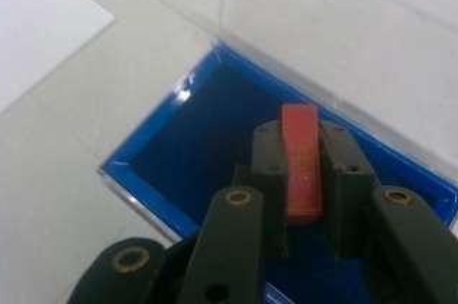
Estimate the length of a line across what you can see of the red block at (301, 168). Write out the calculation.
Actual size ≈ 3.9 cm
Endpoints: (299, 104), (303, 222)
Size in the image = sqrt((303 - 299)^2 + (222 - 104)^2) = 118 px
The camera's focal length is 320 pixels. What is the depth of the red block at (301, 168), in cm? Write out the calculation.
Depth = focal length * actual size / size in the image = 320 * 3.9 / 118 = 10.6 cm
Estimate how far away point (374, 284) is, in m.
0.07
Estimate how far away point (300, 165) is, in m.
0.09
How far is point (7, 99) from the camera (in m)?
0.17
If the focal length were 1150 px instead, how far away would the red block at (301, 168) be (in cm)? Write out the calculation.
Depth = focal length * actual size / size in the image = 1150 * 3.9 / 118 = 38.0 cm
